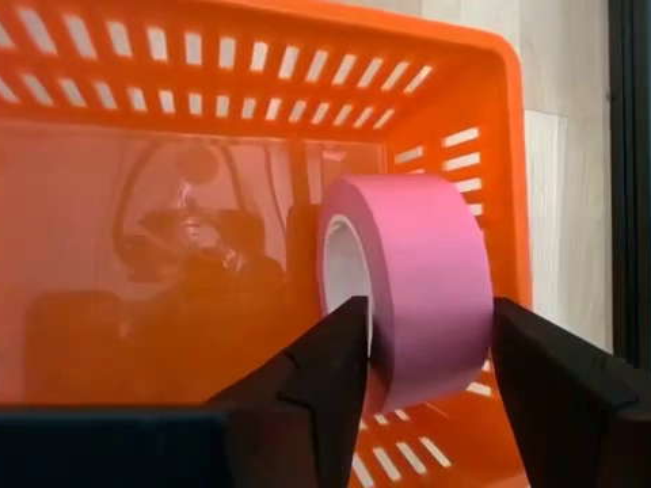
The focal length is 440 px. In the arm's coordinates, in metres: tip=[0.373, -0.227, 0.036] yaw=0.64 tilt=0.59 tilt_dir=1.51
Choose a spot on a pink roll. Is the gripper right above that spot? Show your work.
Pink roll: pixel (402, 255)
Going straight down, the gripper lands at: (435, 318)
Gap right in the image ~ -0.017 m
Gap up in the image ~ 0.014 m
Image right, in the arm's axes = (cos(yaw), sin(yaw)) = (cos(0.64), sin(0.64)) = (0.802, 0.597)
Image up, in the arm's axes = (-sin(yaw), cos(yaw)) = (-0.597, 0.802)
Move = gap right * image right + gap up * image up = -0.017 * (0.802, 0.597) + 0.014 * (-0.597, 0.802) = (-0.022, 0.001) m
Goal = tip + move = (0.373, -0.227) + (-0.022, 0.001) = (0.351, -0.226) m
Length of the move = sqrt((-0.022)**2 + 0.001**2) = 0.022 m
Lined up (within 0.02 m)? 0.022 >= 0.02, so no
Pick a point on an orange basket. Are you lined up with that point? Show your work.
Orange basket: pixel (170, 115)
Going straight down, the gripper lands at: (435, 318)
Gap right in the image ~ -0.064 m
Gap up in the image ~ 0.054 m
Image right, in the arm's axes = (cos(yaw), sin(yaw)) = (cos(0.64), sin(0.64)) = (0.802, 0.597)
Image up, in the arm's axes = (-sin(yaw), cos(yaw)) = (-0.597, 0.802)
Move = gap right * image right + gap up * image up = -0.064 * (0.802, 0.597) + 0.054 * (-0.597, 0.802) = (-0.084, 0.005) m
Goal = tip + move = (0.373, -0.227) + (-0.084, 0.005) = (0.289, -0.222) m
Length of the move = sqrt((-0.084)**2 + 0.005**2) = 0.084 m
Lined up (within 0.02 m)? 0.084 >= 0.02, so no
